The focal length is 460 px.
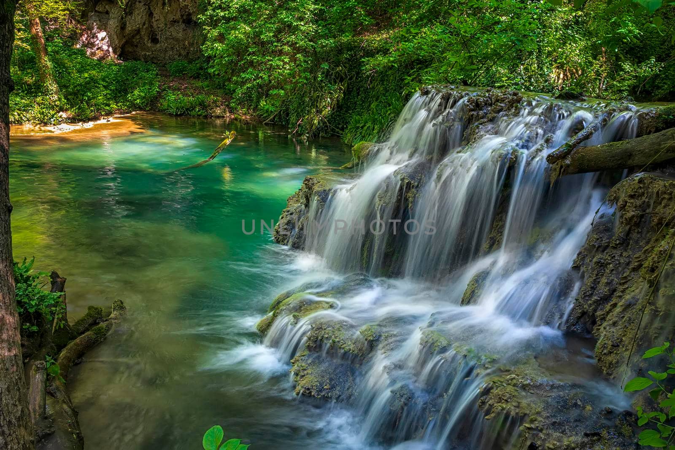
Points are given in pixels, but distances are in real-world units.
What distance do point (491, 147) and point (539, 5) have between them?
5588 mm

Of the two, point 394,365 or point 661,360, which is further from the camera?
point 394,365

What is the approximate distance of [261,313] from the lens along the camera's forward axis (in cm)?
616

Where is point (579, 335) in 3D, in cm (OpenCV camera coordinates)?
(223, 102, 425)

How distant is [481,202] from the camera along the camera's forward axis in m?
5.90

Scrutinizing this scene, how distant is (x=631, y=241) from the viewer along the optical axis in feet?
13.9

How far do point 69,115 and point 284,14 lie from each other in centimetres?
953

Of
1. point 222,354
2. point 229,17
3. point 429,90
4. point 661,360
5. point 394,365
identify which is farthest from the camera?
point 229,17

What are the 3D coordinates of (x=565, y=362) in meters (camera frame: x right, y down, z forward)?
(1.90, 1.15, 3.87)

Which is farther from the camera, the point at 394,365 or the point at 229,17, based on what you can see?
the point at 229,17

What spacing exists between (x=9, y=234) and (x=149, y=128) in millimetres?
17496

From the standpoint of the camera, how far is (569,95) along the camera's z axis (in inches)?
269

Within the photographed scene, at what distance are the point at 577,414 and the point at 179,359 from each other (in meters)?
3.84

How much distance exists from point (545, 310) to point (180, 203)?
332 inches

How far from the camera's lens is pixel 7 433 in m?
2.32

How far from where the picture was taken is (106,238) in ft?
26.9

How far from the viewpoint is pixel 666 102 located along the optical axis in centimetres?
770

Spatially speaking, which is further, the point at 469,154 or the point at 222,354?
the point at 469,154

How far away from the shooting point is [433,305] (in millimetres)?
5574

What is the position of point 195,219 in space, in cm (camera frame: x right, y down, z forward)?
(-300, -12, 975)

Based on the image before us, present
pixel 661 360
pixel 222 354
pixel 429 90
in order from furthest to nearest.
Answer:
pixel 429 90 > pixel 222 354 > pixel 661 360

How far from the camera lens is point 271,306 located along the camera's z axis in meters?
6.14

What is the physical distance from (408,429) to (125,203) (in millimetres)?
8589
